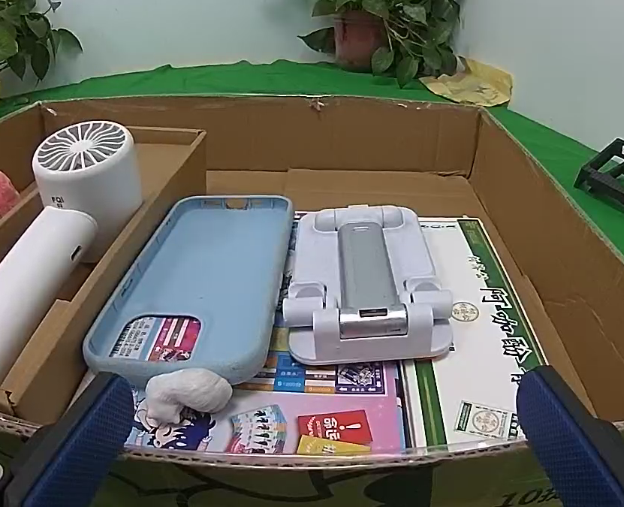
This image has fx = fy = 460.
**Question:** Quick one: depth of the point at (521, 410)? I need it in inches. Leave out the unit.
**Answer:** 3.9

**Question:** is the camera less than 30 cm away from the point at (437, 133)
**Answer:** No.

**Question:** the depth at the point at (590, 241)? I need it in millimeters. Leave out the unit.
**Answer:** 191

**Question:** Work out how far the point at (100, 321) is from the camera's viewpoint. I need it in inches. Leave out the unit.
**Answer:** 6.8

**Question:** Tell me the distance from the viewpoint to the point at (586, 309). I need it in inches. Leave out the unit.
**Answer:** 7.5

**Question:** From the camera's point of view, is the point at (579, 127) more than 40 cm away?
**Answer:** Yes.

